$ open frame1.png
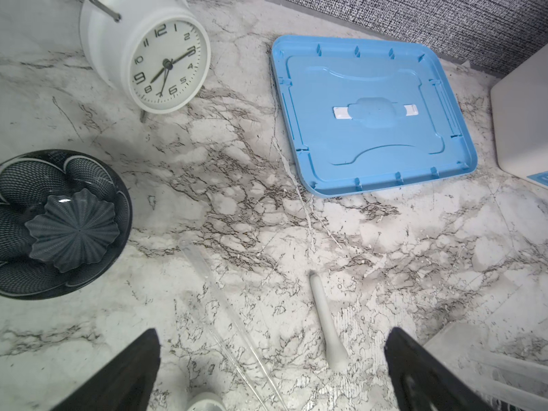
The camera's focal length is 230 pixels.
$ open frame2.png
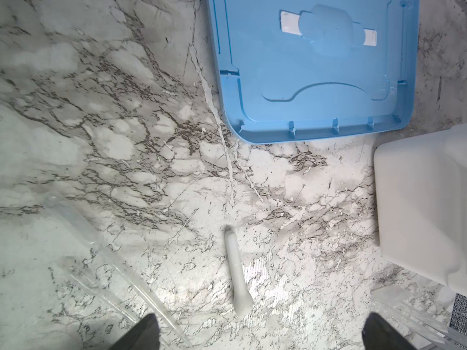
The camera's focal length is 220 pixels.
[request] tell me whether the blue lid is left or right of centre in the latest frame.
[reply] Right
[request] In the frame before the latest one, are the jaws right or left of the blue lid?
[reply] Left
